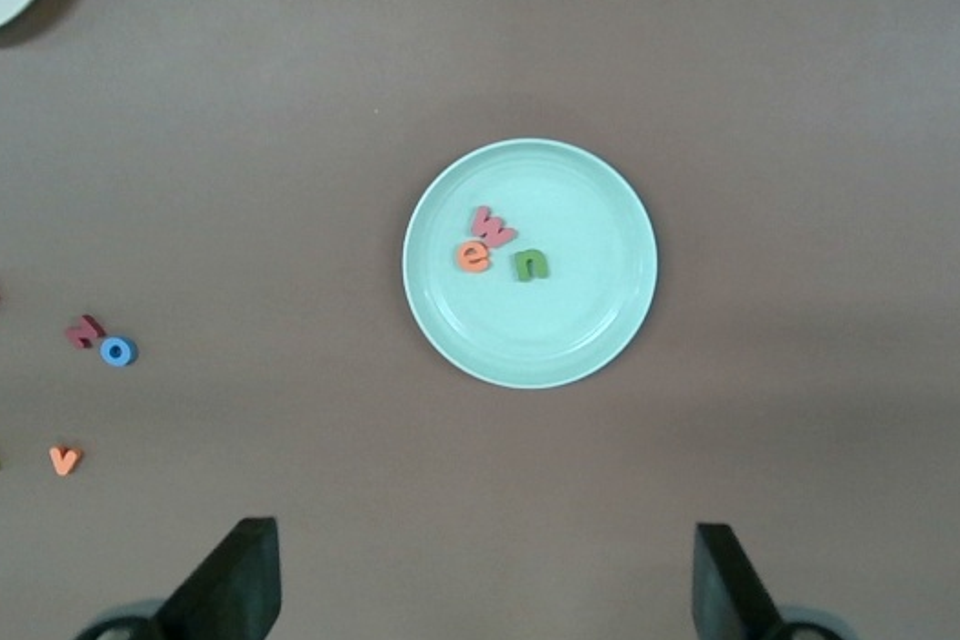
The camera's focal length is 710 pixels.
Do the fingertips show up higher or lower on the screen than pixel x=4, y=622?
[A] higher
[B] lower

A

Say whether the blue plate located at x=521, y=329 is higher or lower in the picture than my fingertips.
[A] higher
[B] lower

A

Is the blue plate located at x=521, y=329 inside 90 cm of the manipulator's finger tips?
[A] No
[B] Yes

B

